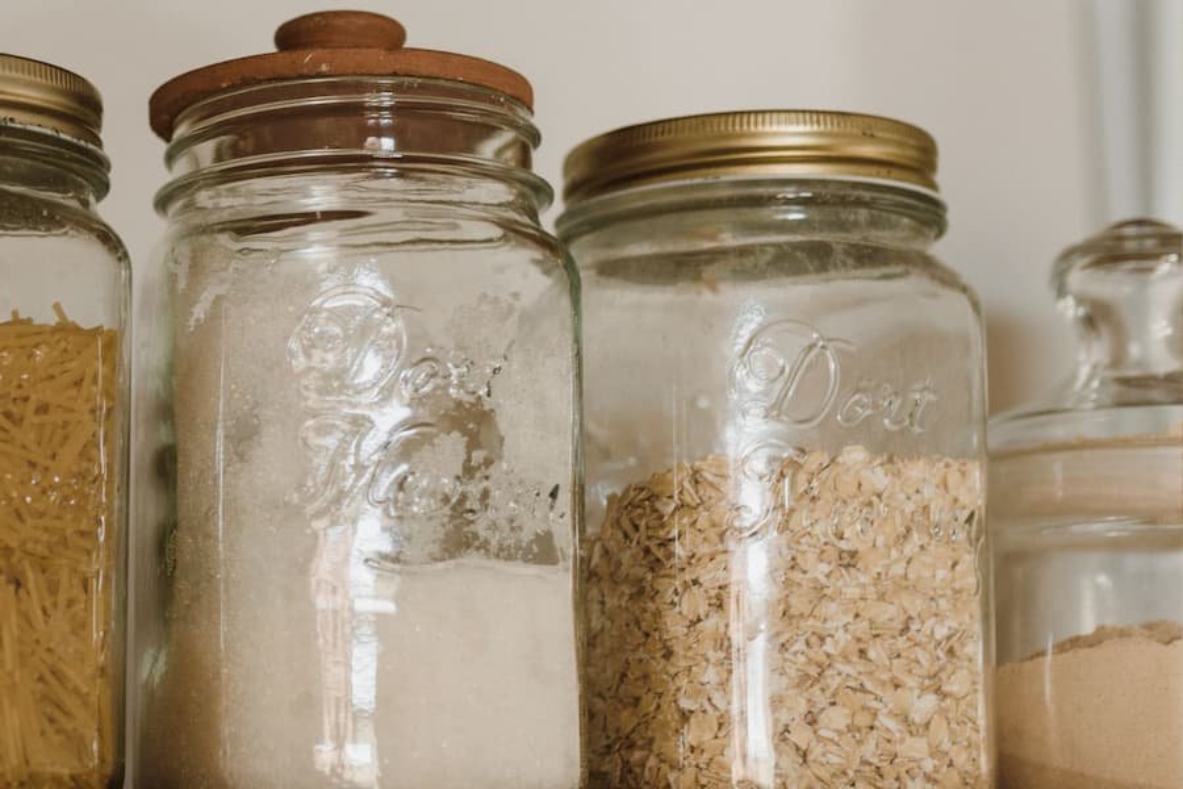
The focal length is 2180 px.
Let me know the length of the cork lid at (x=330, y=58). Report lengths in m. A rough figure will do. roughly 0.10 m
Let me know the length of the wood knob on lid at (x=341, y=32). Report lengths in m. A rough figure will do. roughly 0.03 m
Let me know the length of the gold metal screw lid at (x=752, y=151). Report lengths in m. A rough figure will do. roughly 0.11 m
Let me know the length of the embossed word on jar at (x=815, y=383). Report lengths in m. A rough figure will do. roughly 0.06 m
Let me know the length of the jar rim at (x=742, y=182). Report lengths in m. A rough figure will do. roughly 0.11 m
